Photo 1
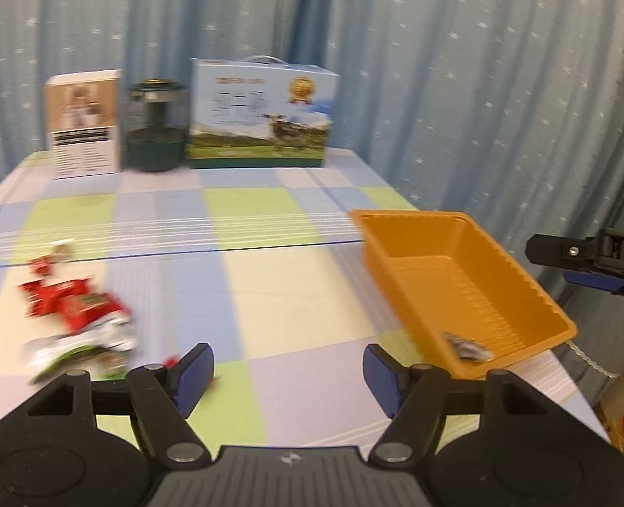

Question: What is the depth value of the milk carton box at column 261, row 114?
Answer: 63.0 cm

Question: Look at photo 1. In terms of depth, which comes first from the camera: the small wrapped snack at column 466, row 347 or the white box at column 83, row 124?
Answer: the small wrapped snack

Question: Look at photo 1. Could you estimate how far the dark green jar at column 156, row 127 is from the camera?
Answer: 57.1 cm

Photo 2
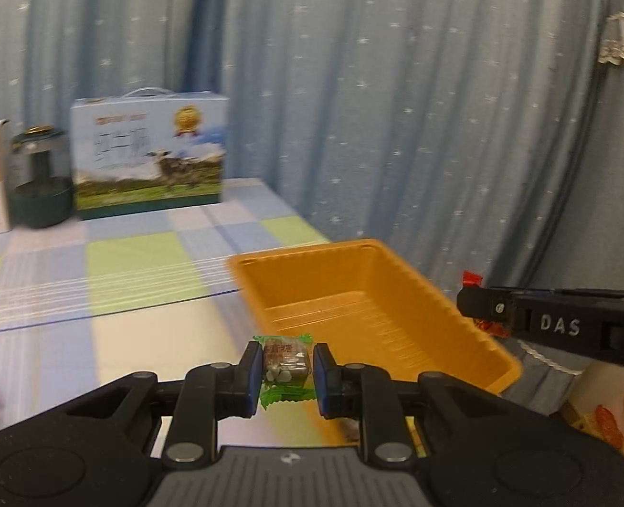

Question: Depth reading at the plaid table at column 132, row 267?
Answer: 44.5 cm

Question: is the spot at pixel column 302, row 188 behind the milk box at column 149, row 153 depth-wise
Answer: yes

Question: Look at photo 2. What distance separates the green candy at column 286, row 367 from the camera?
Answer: 13.3 cm

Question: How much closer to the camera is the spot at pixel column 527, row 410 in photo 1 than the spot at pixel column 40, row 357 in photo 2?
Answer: 20.8 cm

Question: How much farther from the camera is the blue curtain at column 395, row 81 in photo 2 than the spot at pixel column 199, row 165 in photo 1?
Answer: 17.1 cm

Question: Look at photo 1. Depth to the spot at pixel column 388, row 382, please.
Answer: 10.6 cm

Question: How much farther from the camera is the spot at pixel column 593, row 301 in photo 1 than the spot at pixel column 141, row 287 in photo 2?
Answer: 55.7 cm

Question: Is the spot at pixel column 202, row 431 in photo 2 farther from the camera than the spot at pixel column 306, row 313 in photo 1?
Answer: no

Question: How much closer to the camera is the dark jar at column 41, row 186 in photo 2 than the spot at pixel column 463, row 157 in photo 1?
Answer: 50.2 cm

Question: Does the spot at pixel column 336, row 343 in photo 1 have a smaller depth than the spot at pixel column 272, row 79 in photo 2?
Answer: yes

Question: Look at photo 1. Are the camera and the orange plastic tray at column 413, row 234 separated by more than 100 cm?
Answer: no

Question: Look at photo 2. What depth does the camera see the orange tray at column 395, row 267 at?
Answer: 44.6 cm

